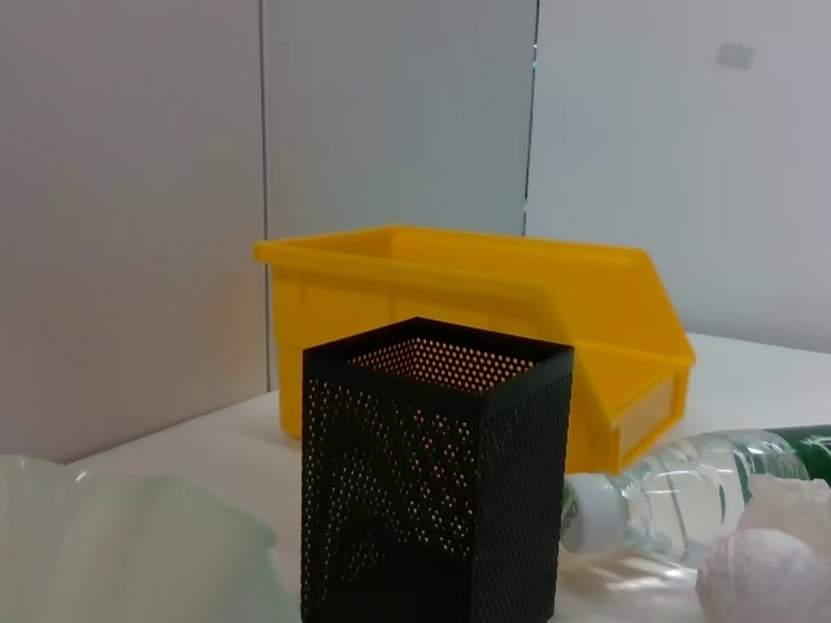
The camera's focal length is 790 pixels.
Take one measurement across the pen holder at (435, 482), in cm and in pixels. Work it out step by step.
Real span ≈ 9.4 cm
Edges: (301, 470), (563, 471)
Span in pixels = √((563 − 301)² + (471 − 470)²) = 262 px
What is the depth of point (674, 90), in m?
0.769
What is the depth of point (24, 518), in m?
0.285
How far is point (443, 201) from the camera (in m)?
0.722
